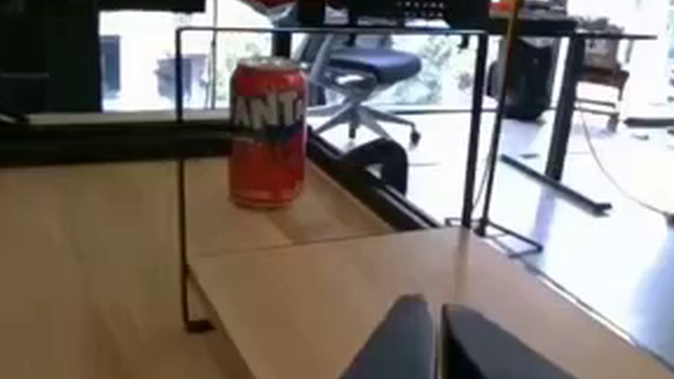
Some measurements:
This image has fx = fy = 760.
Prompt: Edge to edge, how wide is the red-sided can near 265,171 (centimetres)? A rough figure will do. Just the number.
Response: 6

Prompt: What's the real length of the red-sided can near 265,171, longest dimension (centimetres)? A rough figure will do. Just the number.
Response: 12

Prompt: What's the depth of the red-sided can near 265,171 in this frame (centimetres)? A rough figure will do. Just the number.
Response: 64

